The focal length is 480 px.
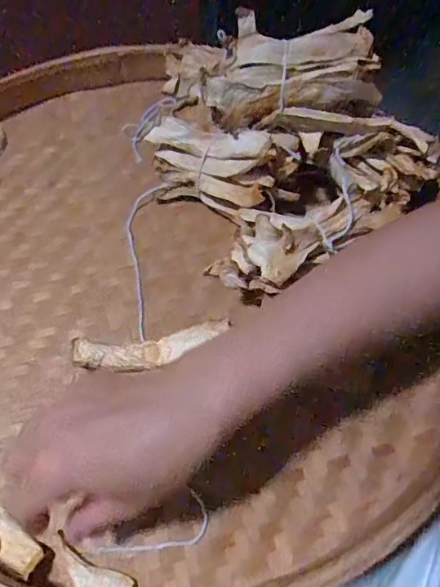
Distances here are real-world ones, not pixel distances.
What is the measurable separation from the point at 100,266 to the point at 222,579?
0.862 ft

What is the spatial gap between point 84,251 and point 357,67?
0.921 feet

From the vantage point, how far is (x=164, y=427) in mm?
249

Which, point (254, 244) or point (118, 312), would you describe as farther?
point (118, 312)

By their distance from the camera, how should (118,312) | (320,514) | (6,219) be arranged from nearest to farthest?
(320,514) < (118,312) < (6,219)

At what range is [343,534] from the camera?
13.42 inches

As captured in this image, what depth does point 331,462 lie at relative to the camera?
1.196 feet

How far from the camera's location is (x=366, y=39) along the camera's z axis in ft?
1.286

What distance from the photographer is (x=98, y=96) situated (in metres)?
0.550

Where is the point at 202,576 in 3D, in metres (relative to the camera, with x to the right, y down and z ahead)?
(-0.012, 0.186, 0.322)

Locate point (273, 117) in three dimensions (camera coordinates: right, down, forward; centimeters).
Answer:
(4.5, -15.1, 40.5)

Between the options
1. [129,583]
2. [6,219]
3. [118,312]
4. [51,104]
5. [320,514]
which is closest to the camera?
[129,583]

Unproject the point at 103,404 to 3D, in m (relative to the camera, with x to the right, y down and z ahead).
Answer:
(-0.062, 0.058, 0.250)

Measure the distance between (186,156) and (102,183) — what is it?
0.345 ft

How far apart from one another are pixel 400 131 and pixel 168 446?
33.5 cm

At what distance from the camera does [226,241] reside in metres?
0.439

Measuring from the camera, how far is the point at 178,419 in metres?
0.252

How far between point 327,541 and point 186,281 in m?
0.224

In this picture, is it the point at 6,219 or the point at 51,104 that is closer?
the point at 6,219

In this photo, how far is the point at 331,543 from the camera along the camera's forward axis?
0.338m

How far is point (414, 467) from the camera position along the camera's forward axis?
1.185 ft

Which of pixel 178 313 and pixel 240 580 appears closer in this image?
pixel 240 580

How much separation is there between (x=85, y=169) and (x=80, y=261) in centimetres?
12.7
